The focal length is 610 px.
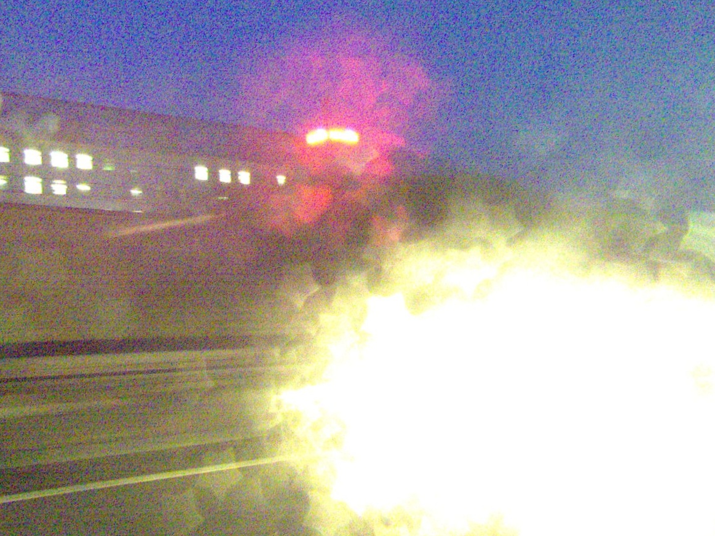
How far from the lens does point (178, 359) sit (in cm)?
580

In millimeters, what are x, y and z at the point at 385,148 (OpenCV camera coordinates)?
(349, -1568, 8386)

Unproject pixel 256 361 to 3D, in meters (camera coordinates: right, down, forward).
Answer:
(-1.11, 0.98, 6.52)

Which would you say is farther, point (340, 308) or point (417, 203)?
point (417, 203)

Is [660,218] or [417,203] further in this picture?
[660,218]

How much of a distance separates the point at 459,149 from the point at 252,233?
11.6ft

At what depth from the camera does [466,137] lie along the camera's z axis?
9.46 metres

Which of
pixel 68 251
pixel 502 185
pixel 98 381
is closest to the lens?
pixel 98 381

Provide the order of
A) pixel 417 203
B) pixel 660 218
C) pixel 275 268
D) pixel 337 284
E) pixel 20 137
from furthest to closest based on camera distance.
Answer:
pixel 20 137 → pixel 660 218 → pixel 417 203 → pixel 337 284 → pixel 275 268

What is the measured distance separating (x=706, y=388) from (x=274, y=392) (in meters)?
4.33

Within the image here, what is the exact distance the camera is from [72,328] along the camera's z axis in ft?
20.2

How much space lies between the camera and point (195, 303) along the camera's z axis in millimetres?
6984

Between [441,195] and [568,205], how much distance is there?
3004mm

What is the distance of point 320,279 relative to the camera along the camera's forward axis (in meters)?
8.10

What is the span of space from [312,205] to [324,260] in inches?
28.9

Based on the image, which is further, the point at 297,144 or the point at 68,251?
the point at 297,144

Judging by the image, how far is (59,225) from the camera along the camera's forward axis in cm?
606

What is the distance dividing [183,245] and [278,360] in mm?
1726

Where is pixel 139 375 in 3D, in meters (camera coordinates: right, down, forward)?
(-2.09, 1.00, 5.60)

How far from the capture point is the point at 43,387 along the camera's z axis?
5044 millimetres

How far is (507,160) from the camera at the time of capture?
962 cm

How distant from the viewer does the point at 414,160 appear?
891 cm

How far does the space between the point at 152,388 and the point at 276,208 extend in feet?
8.57
